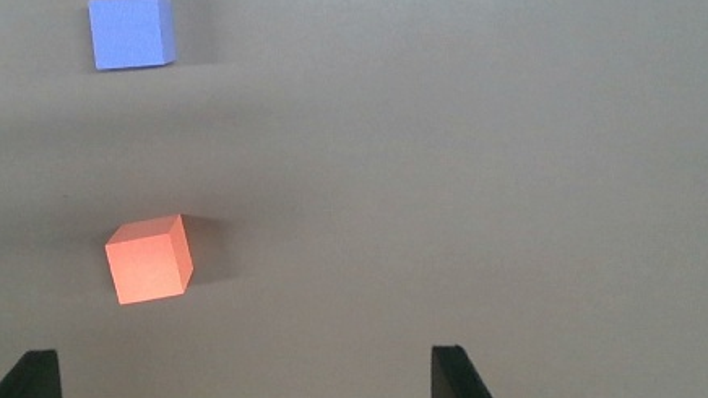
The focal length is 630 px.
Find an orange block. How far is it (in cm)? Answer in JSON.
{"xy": [148, 252], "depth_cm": 57.6}
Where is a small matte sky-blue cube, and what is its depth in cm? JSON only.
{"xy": [130, 28], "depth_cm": 53.6}
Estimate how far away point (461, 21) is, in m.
0.589
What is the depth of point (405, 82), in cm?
60.1
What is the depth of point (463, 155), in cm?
61.5
